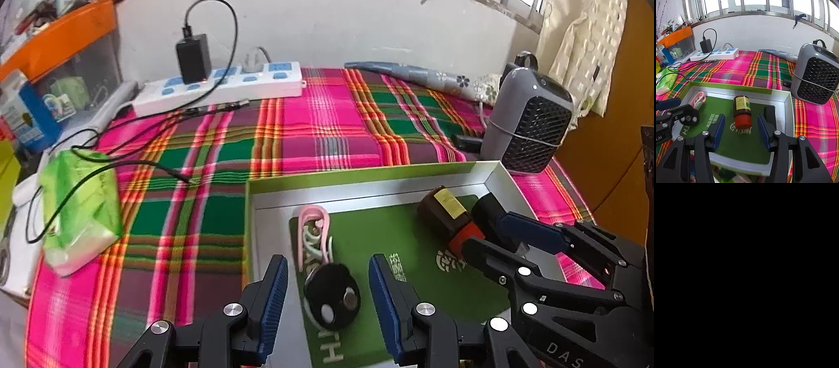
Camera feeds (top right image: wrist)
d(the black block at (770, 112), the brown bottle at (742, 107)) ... 4.8 cm.
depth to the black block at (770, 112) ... 13.9 cm.
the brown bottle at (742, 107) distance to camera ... 14.1 cm.
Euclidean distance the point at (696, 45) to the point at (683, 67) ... 29.6 cm.
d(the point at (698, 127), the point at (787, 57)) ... 37.4 cm.
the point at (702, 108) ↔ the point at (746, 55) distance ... 28.2 cm.
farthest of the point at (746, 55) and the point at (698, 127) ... The point at (746, 55).
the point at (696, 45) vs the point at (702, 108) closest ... The point at (702, 108).
